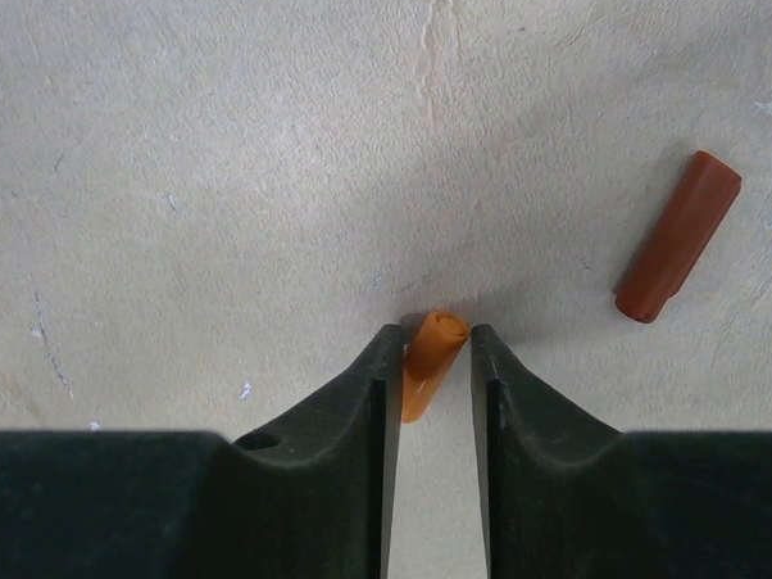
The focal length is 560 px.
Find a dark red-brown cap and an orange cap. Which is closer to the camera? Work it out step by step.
Dark red-brown cap: pixel (677, 236), depth: about 12.9 cm
Orange cap: pixel (421, 380), depth: about 15.0 cm
Compare the depths: 12.9 < 15.0
Answer: dark red-brown cap
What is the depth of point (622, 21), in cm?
11.7
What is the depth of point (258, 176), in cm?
13.6
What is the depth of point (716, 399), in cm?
15.6
